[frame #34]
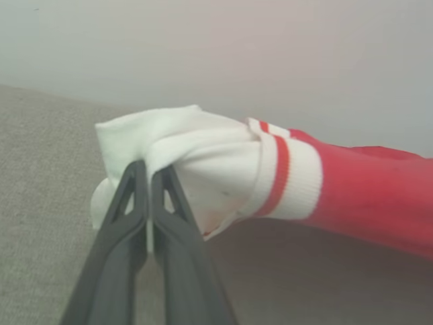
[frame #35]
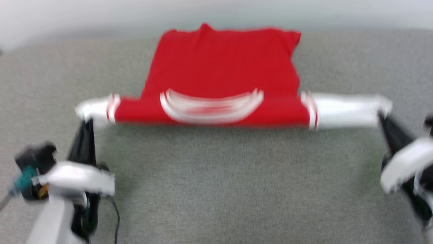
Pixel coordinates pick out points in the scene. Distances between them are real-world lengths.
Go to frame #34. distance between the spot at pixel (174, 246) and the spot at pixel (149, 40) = 45.0 cm.
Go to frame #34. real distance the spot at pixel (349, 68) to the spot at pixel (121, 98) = 36.5 cm.
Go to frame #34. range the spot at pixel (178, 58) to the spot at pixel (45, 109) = 23.5 cm.
